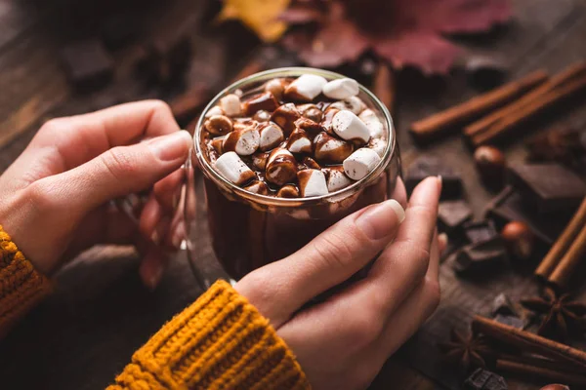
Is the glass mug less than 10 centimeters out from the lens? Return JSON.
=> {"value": false}
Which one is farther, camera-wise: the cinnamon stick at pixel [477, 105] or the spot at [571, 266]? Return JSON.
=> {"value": "cinnamon stick at pixel [477, 105]"}
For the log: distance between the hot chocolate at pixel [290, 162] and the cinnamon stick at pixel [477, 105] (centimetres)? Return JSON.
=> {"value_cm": 19.3}
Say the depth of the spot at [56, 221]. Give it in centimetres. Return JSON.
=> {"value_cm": 36.6}
